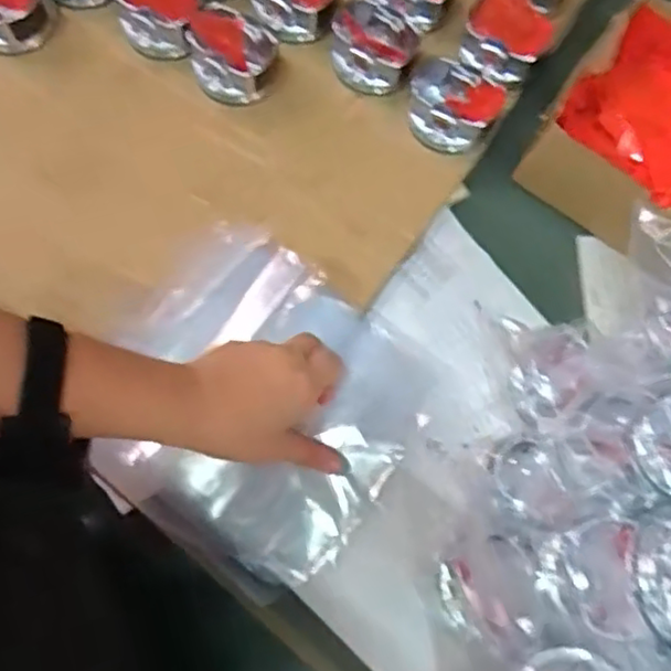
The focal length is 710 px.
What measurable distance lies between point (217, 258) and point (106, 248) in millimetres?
88

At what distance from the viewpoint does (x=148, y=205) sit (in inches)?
21.66

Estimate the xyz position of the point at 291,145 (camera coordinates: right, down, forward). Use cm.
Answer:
(-3.6, -15.8, 58.6)

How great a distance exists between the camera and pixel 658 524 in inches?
16.28

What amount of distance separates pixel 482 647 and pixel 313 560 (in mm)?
126

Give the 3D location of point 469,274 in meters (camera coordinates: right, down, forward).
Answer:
(0.108, -0.049, 0.571)

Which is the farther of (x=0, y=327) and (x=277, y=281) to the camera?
(x=277, y=281)

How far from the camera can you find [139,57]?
585 millimetres

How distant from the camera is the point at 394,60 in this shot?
570 mm

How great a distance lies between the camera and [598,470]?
0.456 m

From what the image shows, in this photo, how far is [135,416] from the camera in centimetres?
41.1

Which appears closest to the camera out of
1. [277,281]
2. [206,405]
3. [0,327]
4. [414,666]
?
[0,327]

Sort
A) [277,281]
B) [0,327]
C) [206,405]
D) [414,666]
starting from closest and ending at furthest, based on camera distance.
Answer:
[0,327]
[206,405]
[414,666]
[277,281]

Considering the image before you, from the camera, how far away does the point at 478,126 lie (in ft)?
1.821

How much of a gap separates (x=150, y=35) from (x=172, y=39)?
1.9 centimetres

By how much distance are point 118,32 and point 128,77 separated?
49 millimetres

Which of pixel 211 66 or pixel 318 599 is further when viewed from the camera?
pixel 211 66

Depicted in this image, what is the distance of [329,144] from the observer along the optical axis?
1.934 feet

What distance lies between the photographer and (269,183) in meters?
0.575

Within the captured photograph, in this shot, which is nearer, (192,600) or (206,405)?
(206,405)

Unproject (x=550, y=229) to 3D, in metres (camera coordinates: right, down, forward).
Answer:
(0.189, -0.094, 0.622)

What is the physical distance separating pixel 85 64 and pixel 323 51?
200mm

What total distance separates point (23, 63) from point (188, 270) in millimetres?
232
